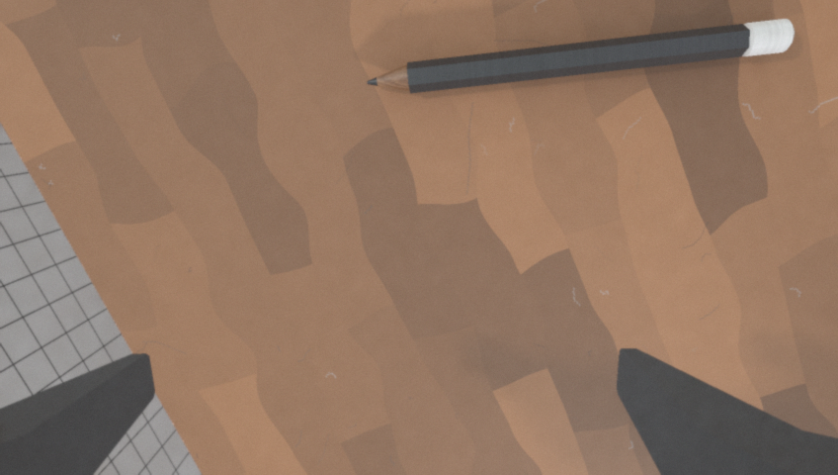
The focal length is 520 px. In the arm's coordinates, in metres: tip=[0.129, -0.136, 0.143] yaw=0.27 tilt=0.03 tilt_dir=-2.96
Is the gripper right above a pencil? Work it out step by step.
Pencil: pixel (591, 56)
Where the gripper would land: (407, 264)
Offset right in the picture ≈ 0.058 m
Offset up in the picture ≈ 0.068 m
Picture right, in the arm's axes = (cos(yaw), sin(yaw)) = (cos(0.27), sin(0.27)) = (0.964, 0.267)
Picture up, in the arm's axes = (-sin(yaw), cos(yaw)) = (-0.267, 0.964)
Move = offset right × picture right + offset up × picture up = 0.058 × (0.964, 0.267) + 0.068 × (-0.267, 0.964) = (0.038, 0.081) m
Target = tip + move = (0.129, -0.136) + (0.038, 0.081) = (0.167, -0.055) m
Distance to move = √(0.038² + 0.081²) = 0.089 m
Lined up (within 0.02 m)? 0.089 ≥ 0.02, so no
